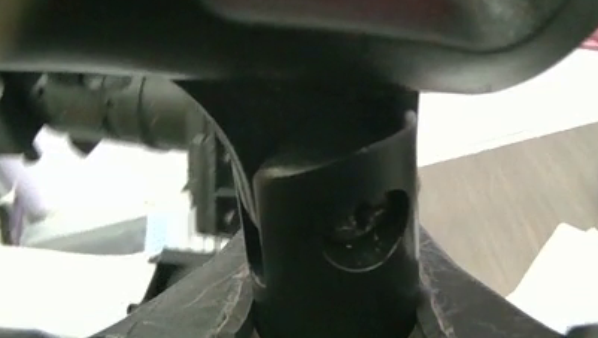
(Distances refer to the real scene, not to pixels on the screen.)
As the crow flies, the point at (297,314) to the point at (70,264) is 46 cm.
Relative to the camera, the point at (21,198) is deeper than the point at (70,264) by 25 cm.
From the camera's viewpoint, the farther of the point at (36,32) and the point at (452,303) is the point at (452,303).
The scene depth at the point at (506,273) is 60 cm.
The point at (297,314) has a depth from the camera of 9 cm.
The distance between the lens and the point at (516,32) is 6 cm.
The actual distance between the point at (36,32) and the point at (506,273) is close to 60 cm.
